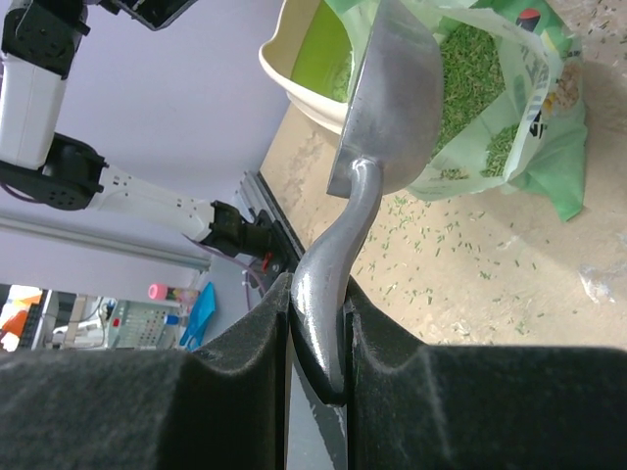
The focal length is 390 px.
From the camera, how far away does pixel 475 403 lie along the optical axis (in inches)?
1.33

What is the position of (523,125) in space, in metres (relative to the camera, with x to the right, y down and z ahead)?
(0.140, -0.079, 0.262)

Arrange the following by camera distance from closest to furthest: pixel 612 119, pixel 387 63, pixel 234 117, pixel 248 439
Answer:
pixel 248 439 → pixel 387 63 → pixel 612 119 → pixel 234 117

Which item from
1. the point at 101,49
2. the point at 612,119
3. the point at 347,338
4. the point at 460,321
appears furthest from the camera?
the point at 101,49

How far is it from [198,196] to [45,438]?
1.036 meters

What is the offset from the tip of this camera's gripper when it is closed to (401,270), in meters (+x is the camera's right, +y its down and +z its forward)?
(0.105, 0.023, 0.344)

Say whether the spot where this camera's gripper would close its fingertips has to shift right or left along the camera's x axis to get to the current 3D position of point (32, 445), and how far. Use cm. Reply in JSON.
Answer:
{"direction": "left", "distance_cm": 2.1}

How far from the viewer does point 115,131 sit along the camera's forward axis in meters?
0.851

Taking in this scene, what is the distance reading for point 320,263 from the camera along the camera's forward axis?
0.117 meters

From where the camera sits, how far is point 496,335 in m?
0.370

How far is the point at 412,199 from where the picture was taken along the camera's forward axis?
0.504 metres

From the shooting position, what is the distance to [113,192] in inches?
22.97

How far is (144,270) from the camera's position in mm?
1054

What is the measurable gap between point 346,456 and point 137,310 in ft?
3.785

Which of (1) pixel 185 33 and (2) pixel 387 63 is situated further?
(1) pixel 185 33

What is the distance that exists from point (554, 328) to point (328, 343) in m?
0.305

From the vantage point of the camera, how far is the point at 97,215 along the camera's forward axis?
938mm

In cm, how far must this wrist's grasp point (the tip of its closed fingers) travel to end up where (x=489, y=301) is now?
29.4

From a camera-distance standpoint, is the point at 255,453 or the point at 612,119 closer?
the point at 255,453

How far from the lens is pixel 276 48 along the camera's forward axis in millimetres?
678

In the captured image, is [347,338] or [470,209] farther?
[470,209]

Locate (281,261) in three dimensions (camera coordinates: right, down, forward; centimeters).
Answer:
(-7.4, 4.2, 74.5)

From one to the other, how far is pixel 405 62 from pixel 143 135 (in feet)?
2.866

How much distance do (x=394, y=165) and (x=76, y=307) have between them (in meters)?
1.460

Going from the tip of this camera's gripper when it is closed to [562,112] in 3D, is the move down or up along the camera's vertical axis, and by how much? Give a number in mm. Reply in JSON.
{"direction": "up", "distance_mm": 122}

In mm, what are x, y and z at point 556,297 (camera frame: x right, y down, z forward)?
(207, 50, 333)
